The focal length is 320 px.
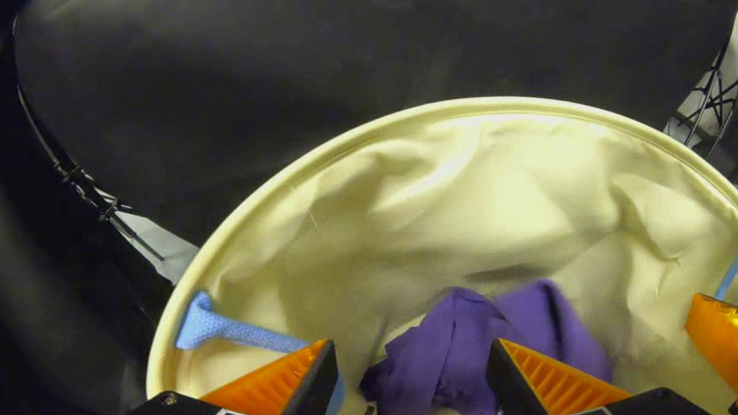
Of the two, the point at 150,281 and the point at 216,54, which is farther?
the point at 150,281

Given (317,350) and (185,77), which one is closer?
(317,350)

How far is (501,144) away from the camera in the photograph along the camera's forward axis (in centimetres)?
16.8

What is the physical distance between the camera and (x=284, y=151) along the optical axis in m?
0.371

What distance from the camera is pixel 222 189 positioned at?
0.403 metres

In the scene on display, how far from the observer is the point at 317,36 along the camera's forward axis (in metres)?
0.267

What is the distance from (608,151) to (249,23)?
32.3 centimetres

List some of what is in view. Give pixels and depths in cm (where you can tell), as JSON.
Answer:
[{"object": "cream fabric laundry hamper", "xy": [470, 108], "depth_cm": 15.6}, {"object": "crumpled purple garment", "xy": [470, 350]}]

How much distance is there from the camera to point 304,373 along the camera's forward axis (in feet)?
0.355

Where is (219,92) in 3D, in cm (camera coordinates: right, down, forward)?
(-16.2, -13.6, 28.6)

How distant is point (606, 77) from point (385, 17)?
0.343 m

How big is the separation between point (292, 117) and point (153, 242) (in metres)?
0.681

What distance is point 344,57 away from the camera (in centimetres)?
29.1

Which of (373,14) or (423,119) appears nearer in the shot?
(423,119)

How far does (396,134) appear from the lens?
6.24 inches

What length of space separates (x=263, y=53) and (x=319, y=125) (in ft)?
0.390

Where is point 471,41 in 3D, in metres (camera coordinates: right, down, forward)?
(0.108, -0.213, 0.292)

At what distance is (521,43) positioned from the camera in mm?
295
